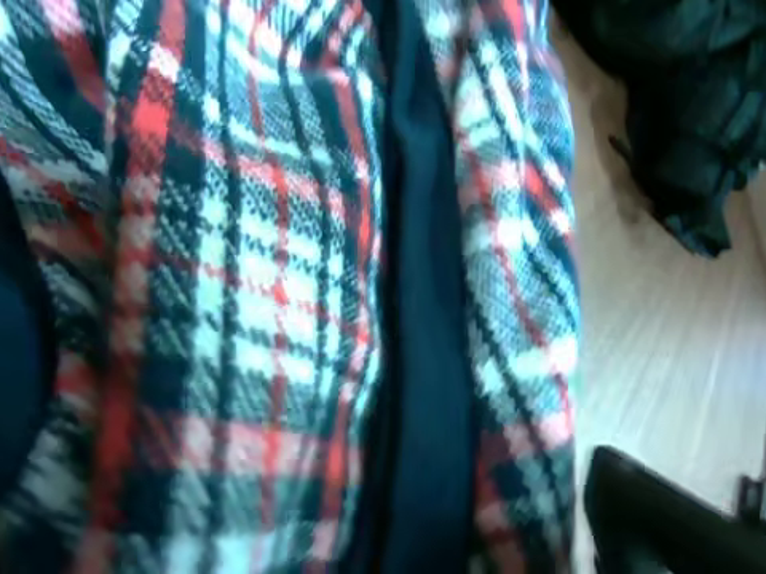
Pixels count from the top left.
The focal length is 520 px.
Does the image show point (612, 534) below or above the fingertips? In the image, point (612, 534) is below the fingertips.
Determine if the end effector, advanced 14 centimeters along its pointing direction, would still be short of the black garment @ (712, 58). yes
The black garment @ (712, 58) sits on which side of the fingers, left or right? Right, I think.
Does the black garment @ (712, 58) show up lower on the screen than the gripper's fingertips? No.
